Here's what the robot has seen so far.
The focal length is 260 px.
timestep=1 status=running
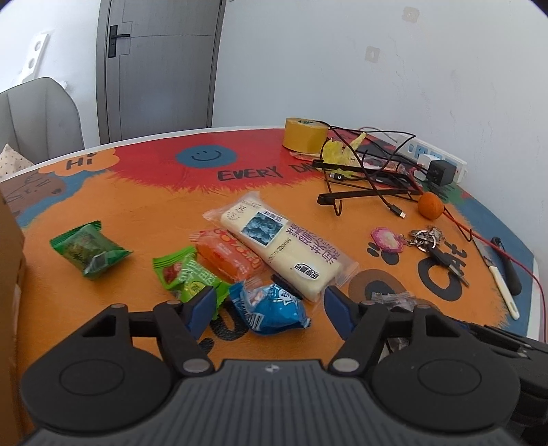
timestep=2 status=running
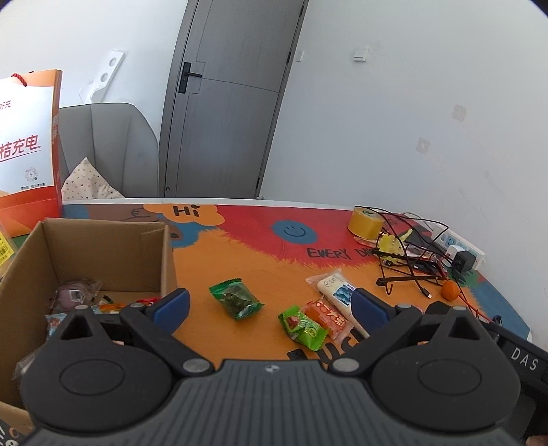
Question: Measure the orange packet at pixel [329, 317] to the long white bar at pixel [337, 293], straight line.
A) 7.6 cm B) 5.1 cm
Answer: B

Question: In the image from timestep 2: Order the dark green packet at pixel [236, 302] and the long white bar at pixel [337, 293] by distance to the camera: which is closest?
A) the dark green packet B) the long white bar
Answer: A

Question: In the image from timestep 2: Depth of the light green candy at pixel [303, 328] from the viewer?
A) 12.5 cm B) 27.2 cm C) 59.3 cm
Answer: B

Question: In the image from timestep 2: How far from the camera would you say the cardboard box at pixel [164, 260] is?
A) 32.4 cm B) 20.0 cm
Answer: B

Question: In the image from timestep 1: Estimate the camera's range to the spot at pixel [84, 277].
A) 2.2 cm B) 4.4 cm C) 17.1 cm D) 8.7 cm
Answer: C

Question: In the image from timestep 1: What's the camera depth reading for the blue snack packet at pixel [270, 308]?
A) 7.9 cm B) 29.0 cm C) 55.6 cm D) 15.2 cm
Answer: D

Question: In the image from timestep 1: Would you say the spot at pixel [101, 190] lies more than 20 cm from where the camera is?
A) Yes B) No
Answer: A

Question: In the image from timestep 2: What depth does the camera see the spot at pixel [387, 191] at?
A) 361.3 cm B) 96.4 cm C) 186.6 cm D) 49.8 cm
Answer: B

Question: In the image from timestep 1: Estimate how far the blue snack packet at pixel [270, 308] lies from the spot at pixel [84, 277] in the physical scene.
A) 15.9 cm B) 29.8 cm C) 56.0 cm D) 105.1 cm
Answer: A

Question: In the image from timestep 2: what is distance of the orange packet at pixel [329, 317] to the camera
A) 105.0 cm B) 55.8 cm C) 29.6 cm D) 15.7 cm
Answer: C

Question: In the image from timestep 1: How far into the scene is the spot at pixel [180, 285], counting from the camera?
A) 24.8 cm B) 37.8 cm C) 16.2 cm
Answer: C

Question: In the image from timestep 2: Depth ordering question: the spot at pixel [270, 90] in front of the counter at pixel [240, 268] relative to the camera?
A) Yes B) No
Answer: B

